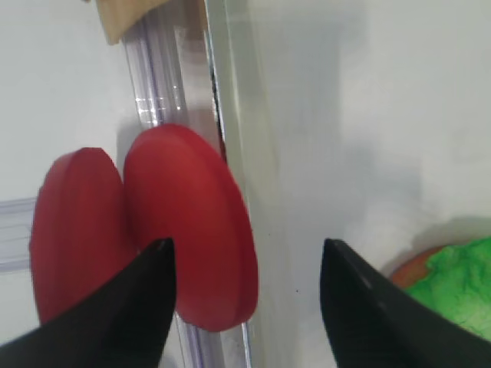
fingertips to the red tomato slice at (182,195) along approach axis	0.008 meters.
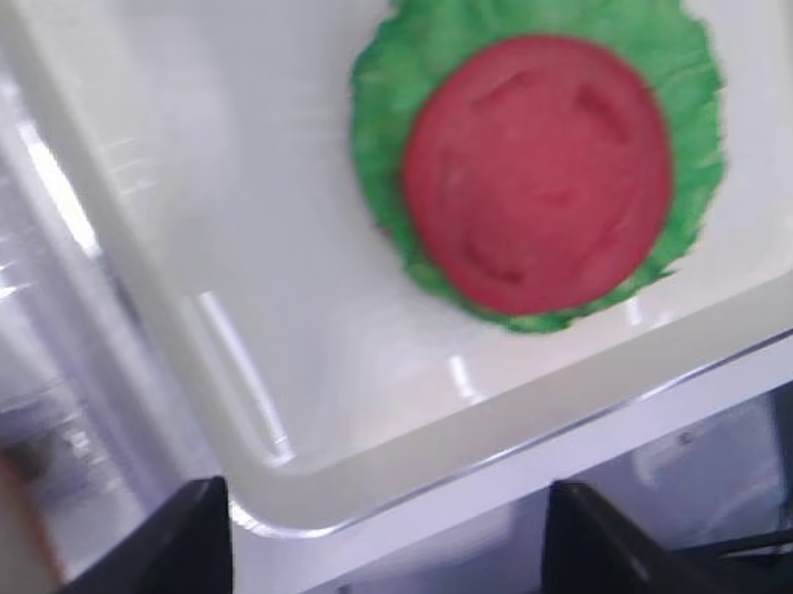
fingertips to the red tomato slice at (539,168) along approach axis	0.115 meters.
